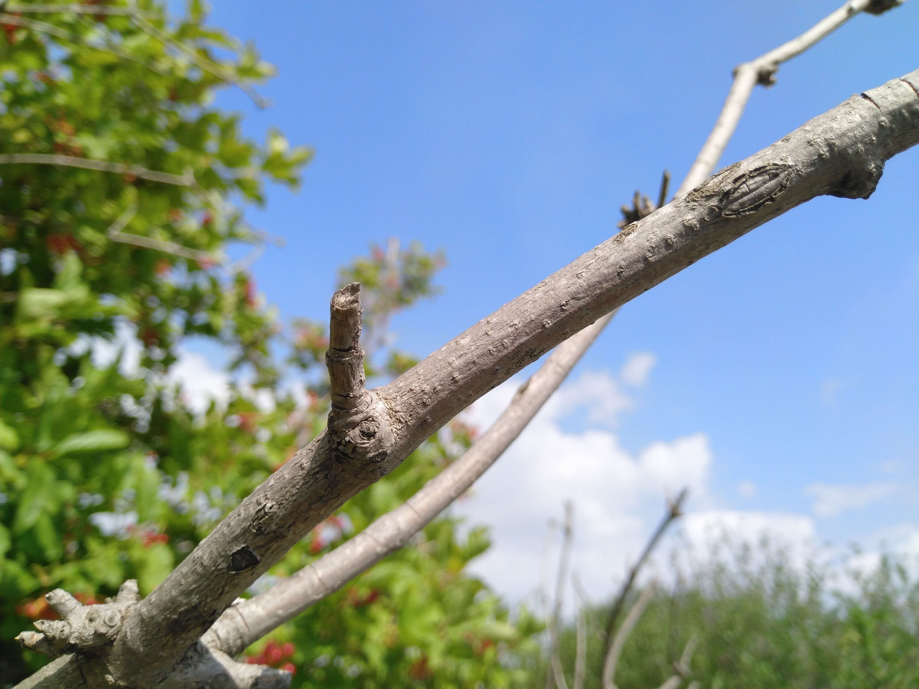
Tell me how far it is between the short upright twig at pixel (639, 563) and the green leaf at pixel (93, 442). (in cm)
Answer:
36.7 centimeters.
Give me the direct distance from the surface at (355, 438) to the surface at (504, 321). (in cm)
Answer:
6.3 centimeters.
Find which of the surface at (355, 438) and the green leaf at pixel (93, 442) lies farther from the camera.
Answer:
The green leaf at pixel (93, 442).
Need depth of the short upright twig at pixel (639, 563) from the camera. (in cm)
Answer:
39.7 centimeters.
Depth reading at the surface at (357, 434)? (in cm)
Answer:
21.3 centimeters.
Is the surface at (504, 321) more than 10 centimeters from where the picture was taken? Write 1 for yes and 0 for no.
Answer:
1
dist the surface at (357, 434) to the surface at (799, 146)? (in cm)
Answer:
17.6 centimeters.
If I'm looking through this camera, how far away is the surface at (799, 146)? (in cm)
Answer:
21.8 centimeters.
